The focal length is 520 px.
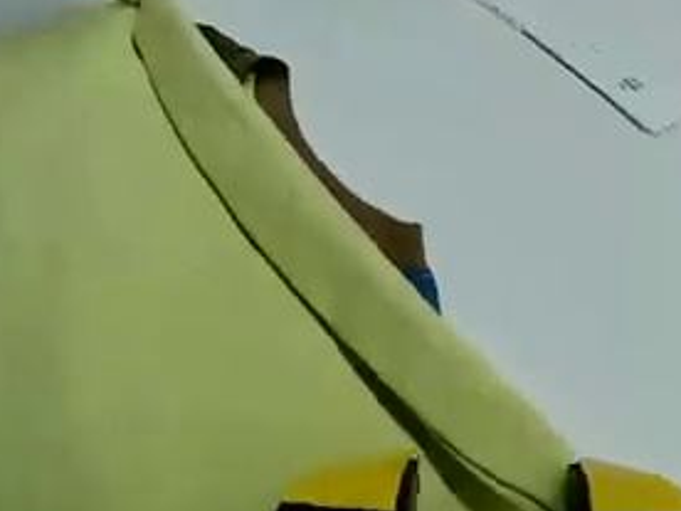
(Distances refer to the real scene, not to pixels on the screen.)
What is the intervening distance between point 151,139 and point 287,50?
0.336 ft

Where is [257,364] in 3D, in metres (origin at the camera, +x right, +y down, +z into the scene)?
(-0.025, 0.032, 0.151)

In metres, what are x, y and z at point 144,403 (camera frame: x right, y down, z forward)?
(-0.060, 0.043, 0.143)

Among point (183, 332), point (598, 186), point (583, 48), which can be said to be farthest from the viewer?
point (583, 48)

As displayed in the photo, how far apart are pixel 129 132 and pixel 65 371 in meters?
0.11

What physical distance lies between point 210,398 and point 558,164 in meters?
0.19

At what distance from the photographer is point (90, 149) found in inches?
7.93

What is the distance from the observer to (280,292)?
0.17 metres

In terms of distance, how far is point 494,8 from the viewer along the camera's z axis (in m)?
0.34

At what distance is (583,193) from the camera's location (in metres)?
0.23

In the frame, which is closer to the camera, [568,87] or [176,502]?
[176,502]

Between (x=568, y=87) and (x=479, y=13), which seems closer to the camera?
(x=568, y=87)

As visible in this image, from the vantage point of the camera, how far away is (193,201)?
0.626ft

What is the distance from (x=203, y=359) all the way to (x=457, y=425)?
0.08 meters

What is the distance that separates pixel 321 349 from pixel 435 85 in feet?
0.56

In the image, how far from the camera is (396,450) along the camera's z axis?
137 millimetres

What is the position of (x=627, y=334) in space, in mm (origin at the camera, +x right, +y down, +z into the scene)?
(109, 33, 178)

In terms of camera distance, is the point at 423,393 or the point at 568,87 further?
the point at 568,87

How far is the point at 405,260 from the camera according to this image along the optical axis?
187mm

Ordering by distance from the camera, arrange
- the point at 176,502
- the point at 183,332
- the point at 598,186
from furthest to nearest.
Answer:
the point at 598,186 > the point at 183,332 > the point at 176,502

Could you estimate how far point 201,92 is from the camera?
213 millimetres

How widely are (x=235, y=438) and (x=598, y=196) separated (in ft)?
0.64

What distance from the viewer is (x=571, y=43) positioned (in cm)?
32.5
